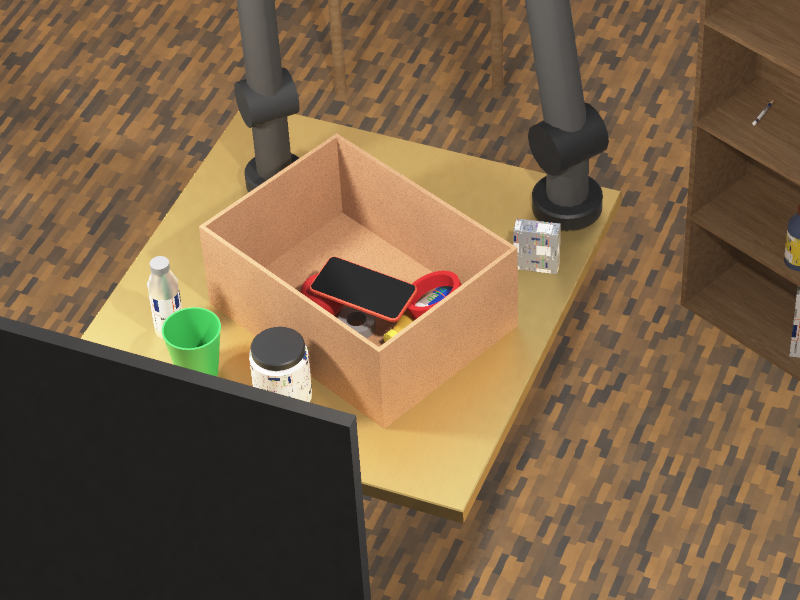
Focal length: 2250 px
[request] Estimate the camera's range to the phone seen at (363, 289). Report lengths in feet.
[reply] About 11.6 ft.
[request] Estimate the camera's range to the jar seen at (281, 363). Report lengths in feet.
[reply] About 11.1 ft.
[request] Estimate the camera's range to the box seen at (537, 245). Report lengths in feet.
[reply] About 11.9 ft.
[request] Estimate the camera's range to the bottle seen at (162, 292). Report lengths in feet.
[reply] About 11.5 ft.
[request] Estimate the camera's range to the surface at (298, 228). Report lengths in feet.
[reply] About 12.1 ft.
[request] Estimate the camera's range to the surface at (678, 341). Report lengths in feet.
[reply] About 15.8 ft.
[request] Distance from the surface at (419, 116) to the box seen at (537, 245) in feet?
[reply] About 6.0 ft.
